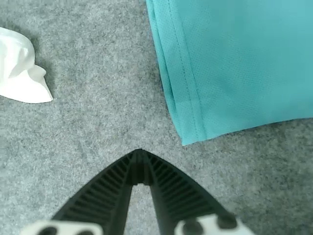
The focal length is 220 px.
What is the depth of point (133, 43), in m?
0.177
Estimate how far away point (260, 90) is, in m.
0.170
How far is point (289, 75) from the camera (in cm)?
16.7
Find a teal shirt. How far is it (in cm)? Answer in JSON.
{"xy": [235, 64], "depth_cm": 16.8}
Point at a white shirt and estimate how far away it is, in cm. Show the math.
Pixel: (19, 68)
Opposite edges: (26, 37), (26, 102)
Size in the image = 102 - 37 = 65 px
Physical size ≈ 5.2 cm
Distance = focal length × physical size / size in the image = 220 × 5.2 / 65 = 17.6 cm
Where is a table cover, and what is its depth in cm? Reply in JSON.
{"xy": [97, 123], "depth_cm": 19.0}
